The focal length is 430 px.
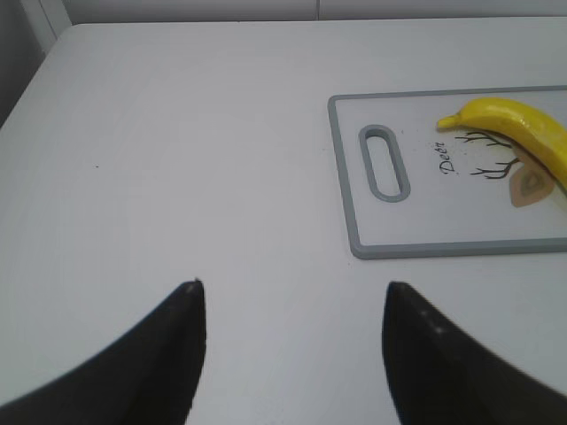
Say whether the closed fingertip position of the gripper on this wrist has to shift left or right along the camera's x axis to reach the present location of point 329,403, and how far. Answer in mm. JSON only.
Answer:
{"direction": "right", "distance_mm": 28}

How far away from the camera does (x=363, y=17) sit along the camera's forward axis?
668mm

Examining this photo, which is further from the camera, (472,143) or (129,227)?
(472,143)

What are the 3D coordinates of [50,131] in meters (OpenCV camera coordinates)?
(-0.269, -0.078, 0.503)

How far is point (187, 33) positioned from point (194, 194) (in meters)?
0.311

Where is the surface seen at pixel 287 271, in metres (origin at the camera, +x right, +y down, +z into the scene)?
(0.001, 0.063, 0.379)

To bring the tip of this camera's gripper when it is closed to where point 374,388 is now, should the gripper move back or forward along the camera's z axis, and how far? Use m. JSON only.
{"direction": "forward", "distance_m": 0.197}

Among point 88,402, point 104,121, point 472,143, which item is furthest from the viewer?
point 104,121

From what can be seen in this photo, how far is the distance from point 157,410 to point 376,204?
13.76 inches

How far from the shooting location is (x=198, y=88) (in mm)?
549

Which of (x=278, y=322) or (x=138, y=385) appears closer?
(x=138, y=385)

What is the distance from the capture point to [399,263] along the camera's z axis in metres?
0.383

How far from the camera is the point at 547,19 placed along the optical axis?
2.078ft

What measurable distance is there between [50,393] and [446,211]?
39.1 cm

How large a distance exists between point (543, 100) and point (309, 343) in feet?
1.318

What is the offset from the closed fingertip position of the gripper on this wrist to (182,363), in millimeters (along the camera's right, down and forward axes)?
(-27, 7, -15)

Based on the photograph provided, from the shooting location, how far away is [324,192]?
1.430ft

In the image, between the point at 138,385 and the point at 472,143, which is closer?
the point at 138,385

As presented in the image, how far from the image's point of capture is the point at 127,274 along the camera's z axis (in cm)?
38.0

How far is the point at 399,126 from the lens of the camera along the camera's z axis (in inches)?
19.19

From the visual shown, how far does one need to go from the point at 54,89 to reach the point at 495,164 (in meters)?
0.527

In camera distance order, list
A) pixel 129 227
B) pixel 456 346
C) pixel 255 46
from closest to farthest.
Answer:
pixel 456 346, pixel 129 227, pixel 255 46

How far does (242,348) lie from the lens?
337 mm

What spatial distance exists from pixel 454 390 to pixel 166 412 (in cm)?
5.9

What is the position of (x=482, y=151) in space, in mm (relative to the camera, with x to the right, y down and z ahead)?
(206, -50, 459)

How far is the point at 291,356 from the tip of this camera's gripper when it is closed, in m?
0.230

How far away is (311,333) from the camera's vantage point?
0.344 metres
